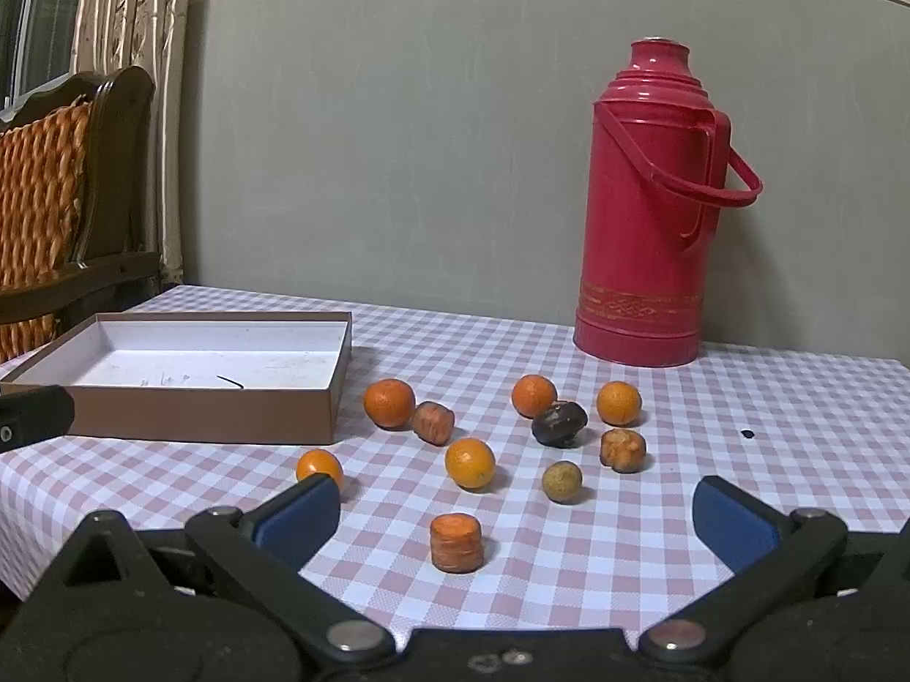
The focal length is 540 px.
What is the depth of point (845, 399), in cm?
51.7
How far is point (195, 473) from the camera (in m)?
0.33
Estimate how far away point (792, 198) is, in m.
0.64
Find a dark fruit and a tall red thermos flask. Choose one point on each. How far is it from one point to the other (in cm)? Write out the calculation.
Dark fruit: at (558, 426), depth ~ 39.8 cm
Tall red thermos flask: at (663, 152), depth ~ 51.6 cm
Offset in the image plane ~ 28.4 cm
Depth offset = 51.6 - 39.8 = 11.8 cm
Total distance = sqrt(offset in the image plane**2 + depth offset**2) = sqrt(28.4**2 + 11.8**2) = 30.8 cm
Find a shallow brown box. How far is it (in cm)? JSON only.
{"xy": [127, 364], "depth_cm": 47.9}
